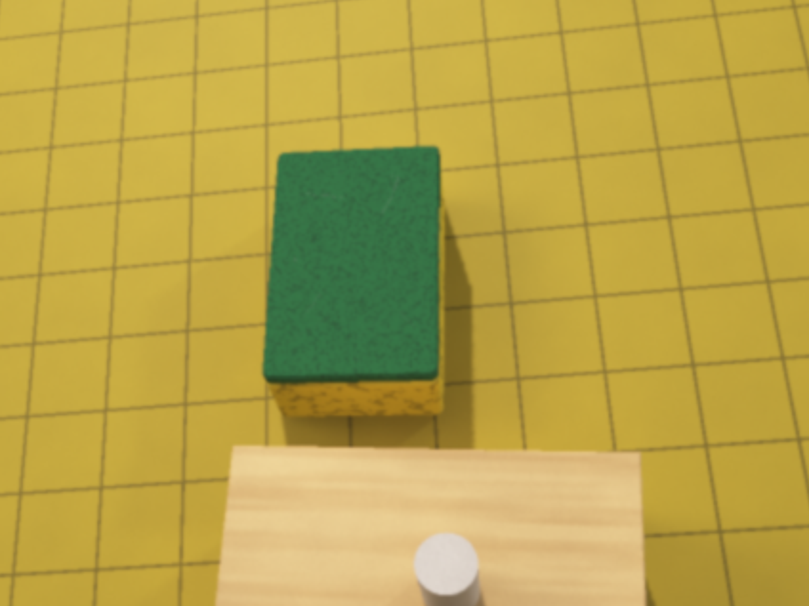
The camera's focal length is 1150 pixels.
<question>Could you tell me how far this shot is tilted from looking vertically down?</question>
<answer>28 degrees.</answer>
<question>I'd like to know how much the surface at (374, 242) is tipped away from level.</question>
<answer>0 degrees.</answer>
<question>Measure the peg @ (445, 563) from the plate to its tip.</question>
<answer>0.028 m.</answer>
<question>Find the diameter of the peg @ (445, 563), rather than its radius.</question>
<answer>0.017 m.</answer>
